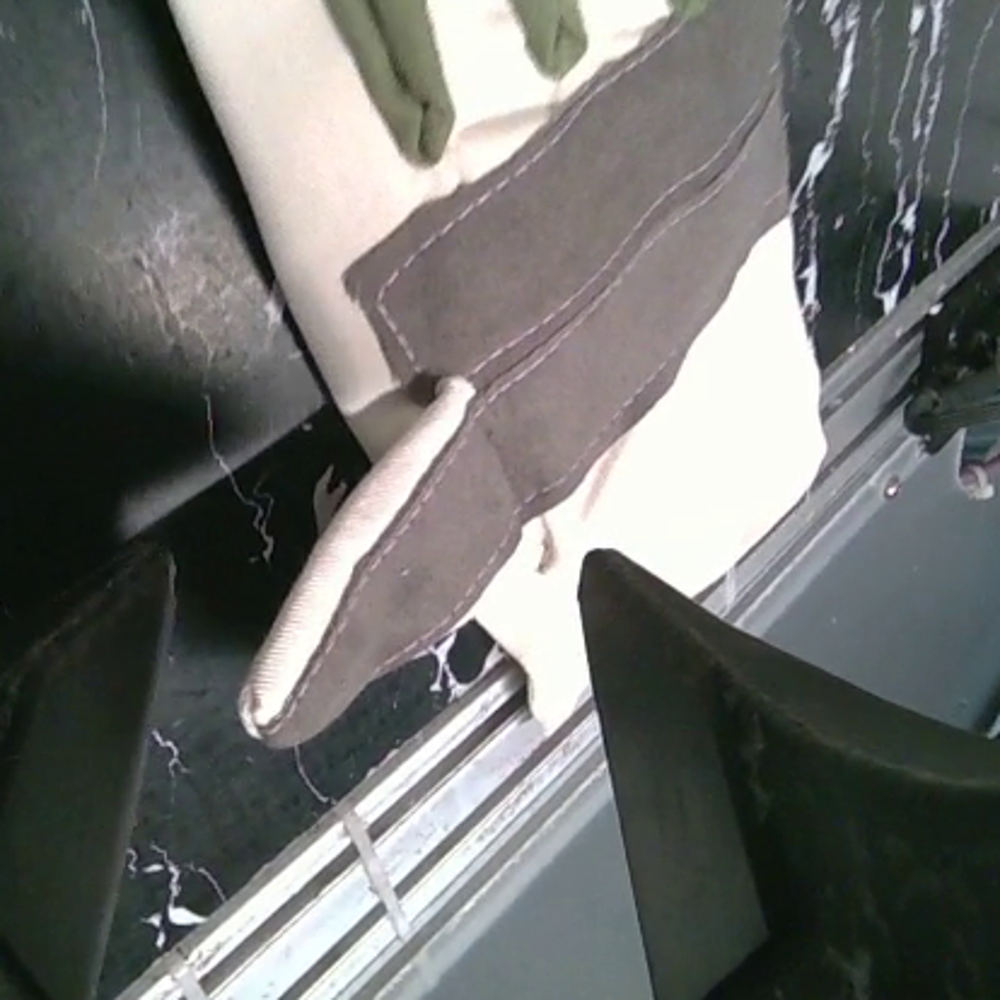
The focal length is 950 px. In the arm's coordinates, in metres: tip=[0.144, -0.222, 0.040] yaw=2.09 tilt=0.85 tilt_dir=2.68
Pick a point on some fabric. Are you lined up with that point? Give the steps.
Fabric: at (508, 293)
Going straight down, the gripper lands at: (337, 544)
Error right in the image ~ 0.048 m
Error up in the image ~ 0.031 m
Image right, in the arm's axes = (cos(yaw), sin(yaw)) = (cos(2.09), sin(2.09)) = (-0.496, 0.868)
Image up, in the arm's axes = (-sin(yaw), cos(yaw)) = (-0.868, -0.496)
Move = error right * image right + error up * image up = 0.048 * (-0.496, 0.868) + 0.031 * (-0.868, -0.496) = (-0.051, 0.026) m
New position = tip + move = (0.144, -0.222) + (-0.051, 0.026) = (0.093, -0.196) m
Length of the move = sqrt((-0.051)**2 + 0.026**2) = 0.057 m
Lined up (within 0.02 m)? 0.057 >= 0.02, so no
